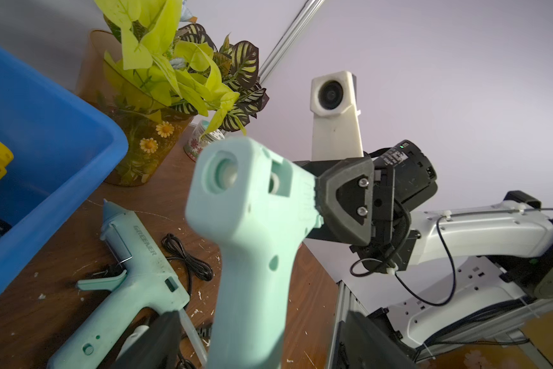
<question>Let me know if the mint glue gun at (147, 286) or the storage box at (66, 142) is nearer to the fingertips.</question>
<answer>mint glue gun</answer>
